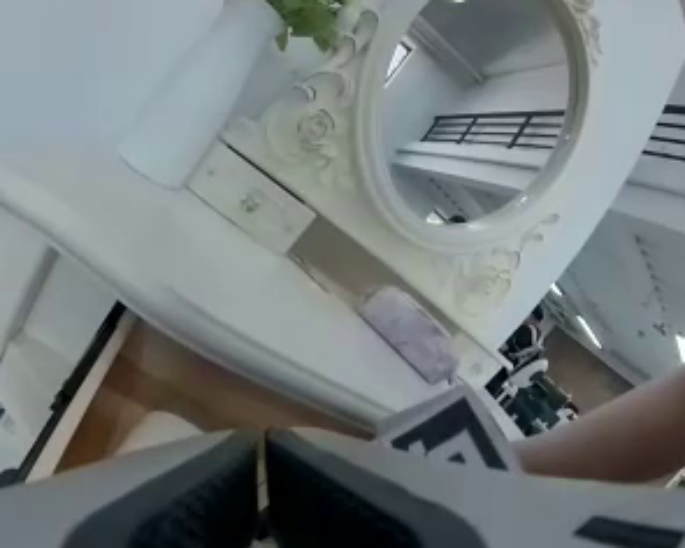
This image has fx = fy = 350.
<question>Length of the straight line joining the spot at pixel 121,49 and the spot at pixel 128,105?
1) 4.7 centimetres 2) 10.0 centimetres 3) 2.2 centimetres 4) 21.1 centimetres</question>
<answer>2</answer>
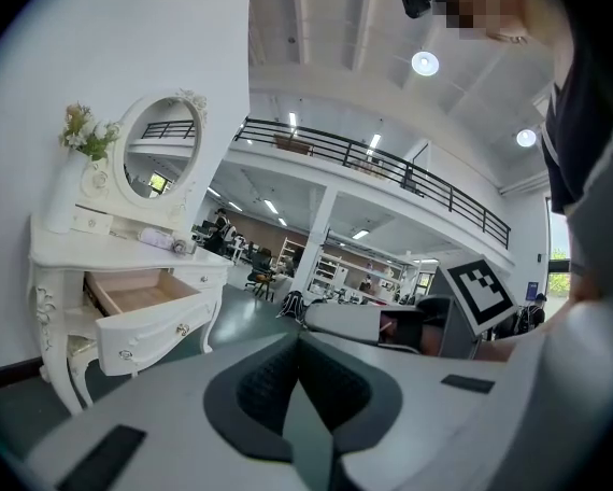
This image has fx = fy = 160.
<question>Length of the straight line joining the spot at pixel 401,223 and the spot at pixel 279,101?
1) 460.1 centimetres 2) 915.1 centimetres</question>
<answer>1</answer>
